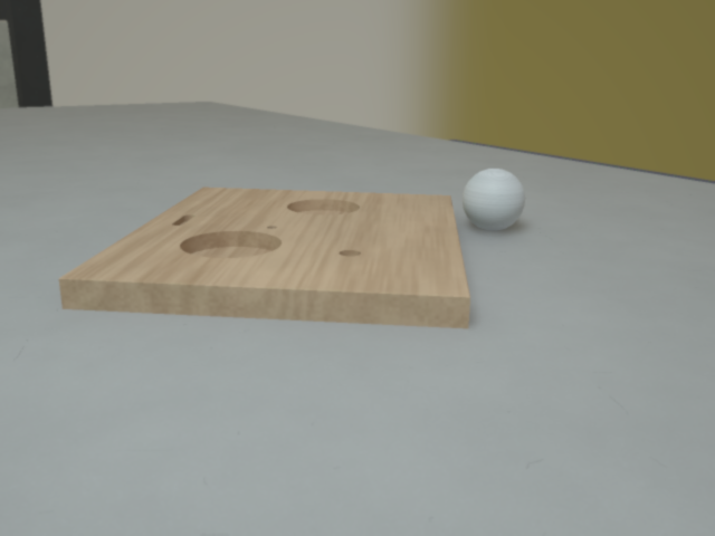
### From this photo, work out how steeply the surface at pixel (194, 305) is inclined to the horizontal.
90°

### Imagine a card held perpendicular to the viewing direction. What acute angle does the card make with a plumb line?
18°

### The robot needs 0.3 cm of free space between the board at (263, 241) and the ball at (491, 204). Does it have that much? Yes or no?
Yes

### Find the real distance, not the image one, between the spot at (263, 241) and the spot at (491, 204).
14.4 cm

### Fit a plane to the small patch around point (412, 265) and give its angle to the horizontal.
0°

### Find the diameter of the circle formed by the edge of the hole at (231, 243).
5.2 cm

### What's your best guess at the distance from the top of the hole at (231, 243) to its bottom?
0.9 cm

